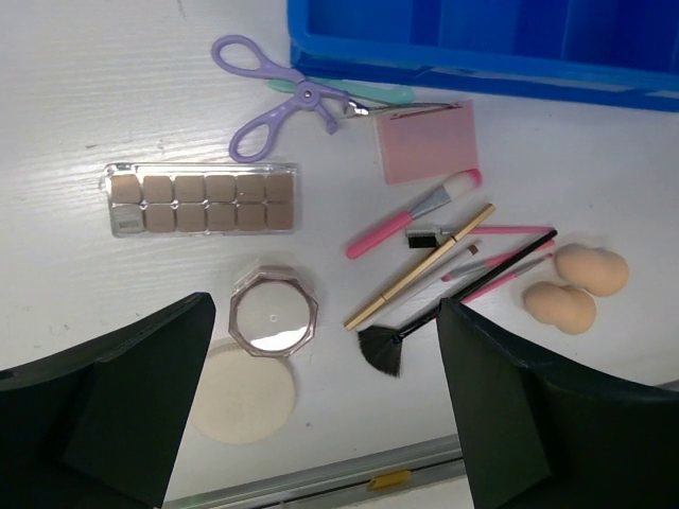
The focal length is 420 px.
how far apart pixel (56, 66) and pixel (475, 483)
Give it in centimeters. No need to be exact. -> Straight line: 33 cm.
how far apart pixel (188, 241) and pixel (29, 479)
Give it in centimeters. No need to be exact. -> Straight line: 25 cm.
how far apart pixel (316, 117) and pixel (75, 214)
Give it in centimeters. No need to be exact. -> Straight line: 18 cm.
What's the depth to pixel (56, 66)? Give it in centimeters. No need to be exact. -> It's roughly 27 cm from the lens.
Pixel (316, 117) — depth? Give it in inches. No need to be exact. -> I'd say 12 in.
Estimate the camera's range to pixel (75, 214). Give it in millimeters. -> Its depth is about 290 mm.
